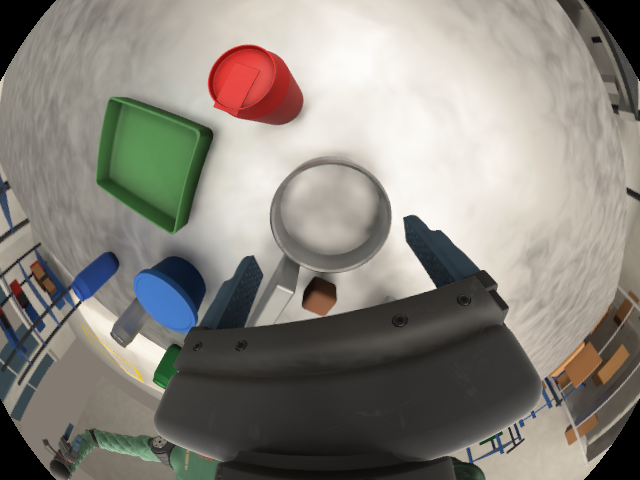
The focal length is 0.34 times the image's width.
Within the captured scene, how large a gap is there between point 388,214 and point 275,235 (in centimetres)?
9.4

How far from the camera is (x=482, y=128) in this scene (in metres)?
0.151

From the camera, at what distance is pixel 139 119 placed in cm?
14.9

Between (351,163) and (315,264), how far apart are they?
95 mm

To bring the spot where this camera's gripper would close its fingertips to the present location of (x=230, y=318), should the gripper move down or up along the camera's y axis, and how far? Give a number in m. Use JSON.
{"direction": "down", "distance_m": 0.037}

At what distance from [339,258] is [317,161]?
0.097m

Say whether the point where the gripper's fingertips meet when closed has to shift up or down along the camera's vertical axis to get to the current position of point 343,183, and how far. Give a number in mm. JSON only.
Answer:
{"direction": "up", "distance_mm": 55}

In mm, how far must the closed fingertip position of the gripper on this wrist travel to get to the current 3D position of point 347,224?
55

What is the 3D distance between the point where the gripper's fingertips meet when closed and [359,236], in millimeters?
62

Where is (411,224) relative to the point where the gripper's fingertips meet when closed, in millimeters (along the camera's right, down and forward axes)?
(51, -16, -25)

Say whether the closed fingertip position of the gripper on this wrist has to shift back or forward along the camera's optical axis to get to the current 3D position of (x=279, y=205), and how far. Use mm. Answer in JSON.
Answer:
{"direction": "forward", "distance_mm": 34}

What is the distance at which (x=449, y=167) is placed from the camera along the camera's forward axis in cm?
17.3

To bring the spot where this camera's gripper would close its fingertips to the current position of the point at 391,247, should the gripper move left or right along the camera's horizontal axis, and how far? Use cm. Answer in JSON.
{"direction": "right", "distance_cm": 6.8}

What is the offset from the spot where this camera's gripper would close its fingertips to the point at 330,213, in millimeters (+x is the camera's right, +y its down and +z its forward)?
(3, -30, 43)

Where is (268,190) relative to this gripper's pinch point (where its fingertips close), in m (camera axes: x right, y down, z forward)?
(-0.054, -0.051, 0.038)

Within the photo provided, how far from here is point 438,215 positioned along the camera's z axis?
19.6cm

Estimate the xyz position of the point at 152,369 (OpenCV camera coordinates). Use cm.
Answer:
(-305.2, 236.0, 256.4)

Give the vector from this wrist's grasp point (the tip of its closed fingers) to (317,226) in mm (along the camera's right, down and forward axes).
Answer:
(-9, -19, 49)

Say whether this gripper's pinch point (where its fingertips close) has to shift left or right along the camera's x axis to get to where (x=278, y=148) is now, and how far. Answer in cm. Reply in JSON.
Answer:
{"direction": "left", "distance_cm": 4.2}

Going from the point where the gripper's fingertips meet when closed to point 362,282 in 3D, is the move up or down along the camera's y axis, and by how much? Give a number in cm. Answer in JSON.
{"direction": "down", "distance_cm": 4.2}
